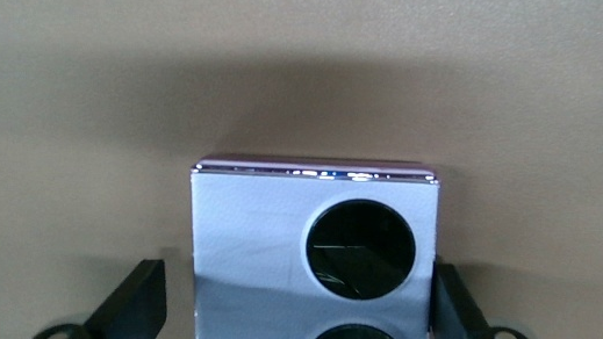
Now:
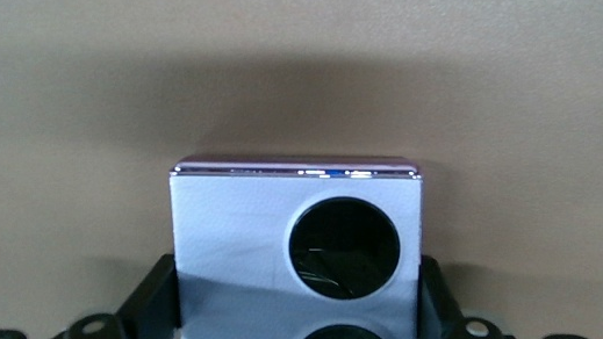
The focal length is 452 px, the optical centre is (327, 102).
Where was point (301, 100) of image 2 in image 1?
[310, 98]
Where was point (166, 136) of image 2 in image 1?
[177, 133]
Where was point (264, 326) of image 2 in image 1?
[273, 321]
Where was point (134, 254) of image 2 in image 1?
[144, 250]
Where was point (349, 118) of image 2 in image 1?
[357, 117]
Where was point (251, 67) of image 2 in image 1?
[261, 66]
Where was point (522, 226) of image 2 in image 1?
[528, 224]
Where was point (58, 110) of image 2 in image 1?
[71, 107]
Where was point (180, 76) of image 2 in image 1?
[191, 74]
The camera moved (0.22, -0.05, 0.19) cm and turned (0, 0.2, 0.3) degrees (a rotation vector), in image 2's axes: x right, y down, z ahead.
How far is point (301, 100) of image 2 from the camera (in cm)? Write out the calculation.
Same point in image 1: (310, 98)
Lens distortion: small
Without the rotation = (310, 98) rotated by (0, -0.2, -0.3) degrees = (308, 98)
Parallax in x = 308 - 301 = 7 px, too small to triangulate
Estimated depth ≈ 13.7 cm
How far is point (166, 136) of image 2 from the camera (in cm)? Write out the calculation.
Same point in image 1: (177, 133)
Lens distortion: small
Without the rotation = (177, 133) rotated by (0, -0.2, -0.3) degrees = (175, 134)
Parallax in x = 175 - 166 = 9 px, too small to triangulate
Estimated depth ≈ 14.1 cm
